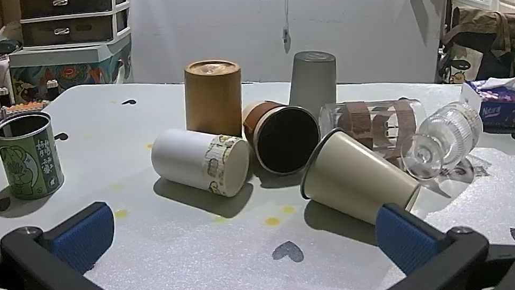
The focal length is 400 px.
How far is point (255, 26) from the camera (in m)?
1.30
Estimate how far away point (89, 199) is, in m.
0.41
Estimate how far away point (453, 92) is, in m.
0.70
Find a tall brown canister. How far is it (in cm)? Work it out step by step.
Position in the image: (214, 81)
Edge pixels: (185, 98), (240, 98)
Size in the image = 240 − 185 = 55 px
Actual size ≈ 6.5 cm
Depth = focal length × actual size ÷ size in the image = 400 × 6.5 ÷ 55 = 47.3 cm
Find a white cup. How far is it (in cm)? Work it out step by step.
Position in the image: (211, 163)
Edge pixels: (152, 147), (247, 170)
Size in the image = √((247 − 152)² + (170 − 147)²) = 98 px
Actual size ≈ 10.6 cm
Depth = focal length × actual size ÷ size in the image = 400 × 10.6 ÷ 98 = 43.3 cm
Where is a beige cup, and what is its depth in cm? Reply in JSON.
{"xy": [344, 175], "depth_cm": 35.5}
